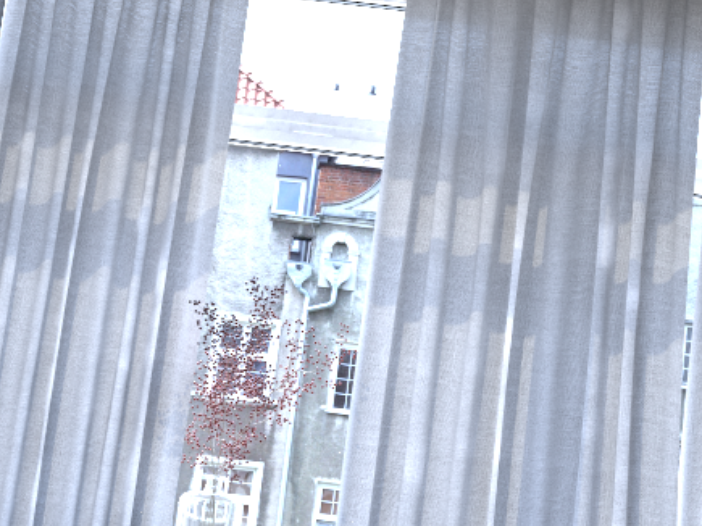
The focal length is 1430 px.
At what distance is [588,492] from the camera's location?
370 centimetres

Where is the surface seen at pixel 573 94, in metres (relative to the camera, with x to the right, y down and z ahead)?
(0.62, -0.46, 3.99)

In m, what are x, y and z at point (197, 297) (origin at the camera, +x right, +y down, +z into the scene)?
(-0.41, 0.10, 3.89)

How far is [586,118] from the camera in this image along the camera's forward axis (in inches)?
155

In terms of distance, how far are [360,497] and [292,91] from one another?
4.41ft

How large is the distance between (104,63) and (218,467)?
3.89ft

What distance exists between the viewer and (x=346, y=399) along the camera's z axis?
13.8ft

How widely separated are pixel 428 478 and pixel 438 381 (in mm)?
258

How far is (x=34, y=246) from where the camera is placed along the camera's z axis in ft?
12.8

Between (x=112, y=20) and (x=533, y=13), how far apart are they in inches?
46.0

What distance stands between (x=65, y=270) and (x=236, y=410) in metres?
0.68

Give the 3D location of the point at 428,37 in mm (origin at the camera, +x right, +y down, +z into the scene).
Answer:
(217, -622, 4037)

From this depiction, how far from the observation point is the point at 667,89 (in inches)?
155

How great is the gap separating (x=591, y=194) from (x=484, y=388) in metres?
0.60

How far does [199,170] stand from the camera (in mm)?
3926

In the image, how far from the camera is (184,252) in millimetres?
3870

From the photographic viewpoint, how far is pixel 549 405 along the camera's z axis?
149 inches

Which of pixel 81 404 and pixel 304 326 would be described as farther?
pixel 304 326

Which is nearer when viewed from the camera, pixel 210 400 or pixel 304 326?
pixel 210 400

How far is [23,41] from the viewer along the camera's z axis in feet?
13.2
